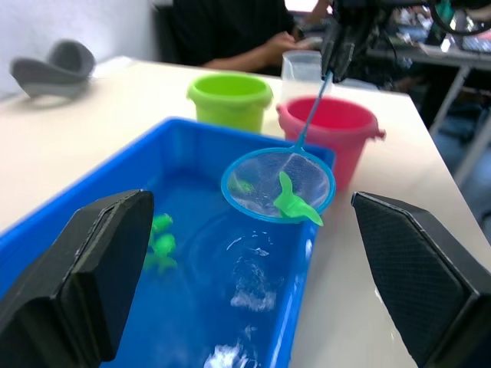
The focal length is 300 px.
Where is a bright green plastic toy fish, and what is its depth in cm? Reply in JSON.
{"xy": [292, 207], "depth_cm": 17.9}
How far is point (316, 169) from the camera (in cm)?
19.5
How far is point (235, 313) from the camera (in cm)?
20.5
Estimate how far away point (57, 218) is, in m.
0.219
